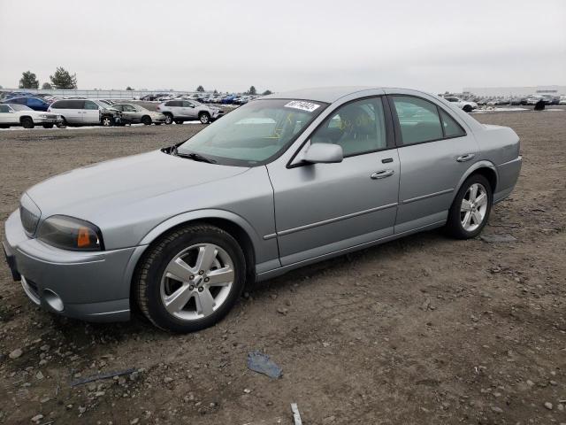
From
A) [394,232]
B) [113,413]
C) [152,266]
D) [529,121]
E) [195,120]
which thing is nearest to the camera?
[113,413]

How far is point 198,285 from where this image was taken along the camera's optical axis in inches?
111

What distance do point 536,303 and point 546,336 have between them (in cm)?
49

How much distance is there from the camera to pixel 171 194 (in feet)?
8.96

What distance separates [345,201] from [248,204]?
0.83 metres

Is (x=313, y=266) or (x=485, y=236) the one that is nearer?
(x=313, y=266)

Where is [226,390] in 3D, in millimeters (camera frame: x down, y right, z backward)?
(945, -299, -2365)

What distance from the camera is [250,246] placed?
3.05 m

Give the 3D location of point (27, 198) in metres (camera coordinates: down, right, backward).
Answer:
(-0.09, -1.74, -3.03)

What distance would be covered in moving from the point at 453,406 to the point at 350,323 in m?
0.90

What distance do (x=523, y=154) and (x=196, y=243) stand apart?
10.1 meters

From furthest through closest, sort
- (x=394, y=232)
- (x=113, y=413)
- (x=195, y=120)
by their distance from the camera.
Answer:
(x=195, y=120), (x=394, y=232), (x=113, y=413)

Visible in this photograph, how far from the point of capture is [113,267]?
2520 mm

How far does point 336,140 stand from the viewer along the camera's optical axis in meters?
3.47

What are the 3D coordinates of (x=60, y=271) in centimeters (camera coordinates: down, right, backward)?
(33, -124, -247)

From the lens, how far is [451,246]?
14.4 feet

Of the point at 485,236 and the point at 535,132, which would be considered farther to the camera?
the point at 535,132

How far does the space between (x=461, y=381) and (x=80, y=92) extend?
8168cm

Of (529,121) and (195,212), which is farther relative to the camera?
(529,121)

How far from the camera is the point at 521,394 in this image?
229 centimetres

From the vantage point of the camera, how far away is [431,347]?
8.89 feet

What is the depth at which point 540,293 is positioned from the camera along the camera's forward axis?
340 centimetres

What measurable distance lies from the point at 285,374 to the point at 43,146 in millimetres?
12876
